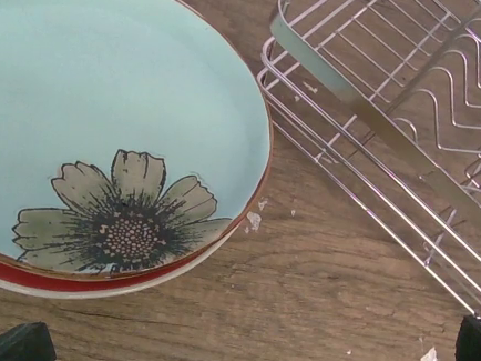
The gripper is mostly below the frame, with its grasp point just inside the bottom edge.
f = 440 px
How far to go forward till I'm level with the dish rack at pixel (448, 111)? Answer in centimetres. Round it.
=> 35 cm
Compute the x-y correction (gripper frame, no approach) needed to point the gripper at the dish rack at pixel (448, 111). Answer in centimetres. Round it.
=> right 20 cm / down 4 cm
